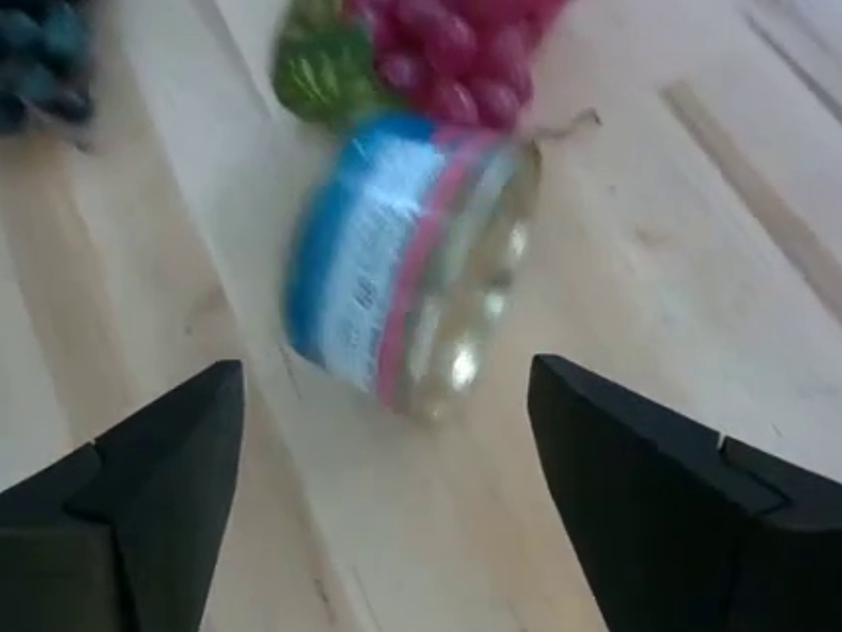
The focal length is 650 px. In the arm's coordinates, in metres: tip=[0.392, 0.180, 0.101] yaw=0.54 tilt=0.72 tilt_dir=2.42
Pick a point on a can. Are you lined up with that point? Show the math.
Can: pixel (406, 289)
Spot straight below the gripper: (457, 442)
Offset right in the picture: about -0.004 m
Offset up in the picture: about 0.029 m
Picture right, in the arm's axes = (cos(yaw), sin(yaw)) = (cos(0.54), sin(0.54)) = (0.858, 0.514)
Picture up, in the arm's axes = (-sin(yaw), cos(yaw)) = (-0.514, 0.858)
Move = offset right * picture right + offset up * picture up = -0.004 * (0.858, 0.514) + 0.029 * (-0.514, 0.858) = (-0.018, 0.023) m
Goal = tip + move = (0.392, 0.180) + (-0.018, 0.023) = (0.374, 0.203) m
Length of the move = sqrt((-0.018)^2 + 0.023^2) = 0.029 m
Lined up (within 0.02 m)? 0.029 >= 0.02, so no
